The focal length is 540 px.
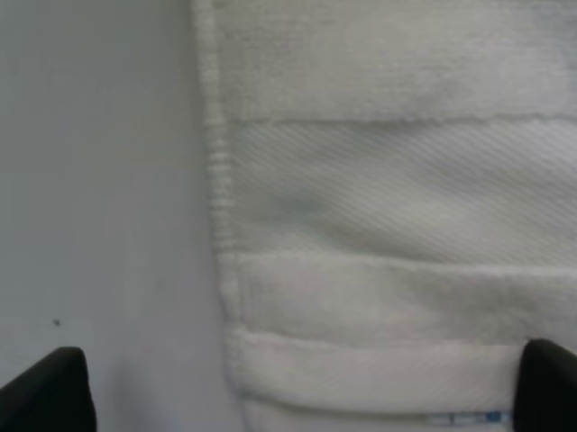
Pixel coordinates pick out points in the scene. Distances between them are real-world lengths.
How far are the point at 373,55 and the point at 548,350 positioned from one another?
0.220ft

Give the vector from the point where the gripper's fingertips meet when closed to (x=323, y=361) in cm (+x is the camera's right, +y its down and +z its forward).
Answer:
(0.4, 0.2, 0.6)

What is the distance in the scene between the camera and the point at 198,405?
140 mm

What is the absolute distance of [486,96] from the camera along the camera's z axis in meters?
0.105

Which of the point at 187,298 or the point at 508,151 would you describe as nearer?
the point at 508,151

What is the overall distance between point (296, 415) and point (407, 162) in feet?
0.219

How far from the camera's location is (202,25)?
0.110 m

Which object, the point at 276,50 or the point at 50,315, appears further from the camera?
the point at 50,315

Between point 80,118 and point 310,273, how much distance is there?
6.1 cm

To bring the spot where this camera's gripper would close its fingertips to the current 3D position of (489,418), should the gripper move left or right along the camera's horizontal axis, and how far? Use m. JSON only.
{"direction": "right", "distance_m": 0.042}

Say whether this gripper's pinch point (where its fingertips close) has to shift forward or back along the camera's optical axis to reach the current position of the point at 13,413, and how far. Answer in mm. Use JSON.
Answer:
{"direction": "back", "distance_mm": 32}

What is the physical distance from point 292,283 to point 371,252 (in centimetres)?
1.9

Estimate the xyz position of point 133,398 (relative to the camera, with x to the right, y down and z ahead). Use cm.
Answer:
(-4.0, 4.6, 14.2)

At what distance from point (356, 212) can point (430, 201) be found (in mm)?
15

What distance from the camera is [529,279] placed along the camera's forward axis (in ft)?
0.374

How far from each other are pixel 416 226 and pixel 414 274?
0.011 m

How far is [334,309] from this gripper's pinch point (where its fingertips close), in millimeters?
12

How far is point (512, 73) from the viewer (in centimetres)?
10.3

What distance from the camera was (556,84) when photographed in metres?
0.102

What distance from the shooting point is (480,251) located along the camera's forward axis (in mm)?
114

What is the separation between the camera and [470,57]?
0.103 meters

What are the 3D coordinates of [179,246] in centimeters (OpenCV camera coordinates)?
(-2.5, 0.6, 12.7)

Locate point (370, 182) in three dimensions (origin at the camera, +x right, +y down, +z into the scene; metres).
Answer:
(0.017, -0.008, 0.112)

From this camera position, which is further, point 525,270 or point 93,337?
point 93,337

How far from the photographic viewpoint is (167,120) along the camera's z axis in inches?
4.66
